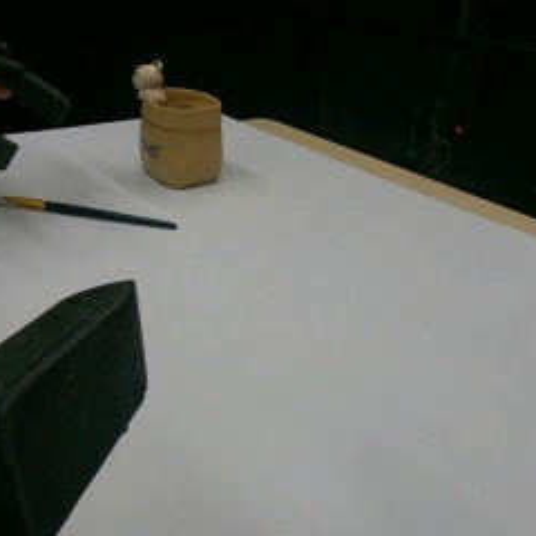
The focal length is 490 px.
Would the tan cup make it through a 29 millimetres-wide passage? no
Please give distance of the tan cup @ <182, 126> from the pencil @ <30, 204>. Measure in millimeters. about 140 millimetres
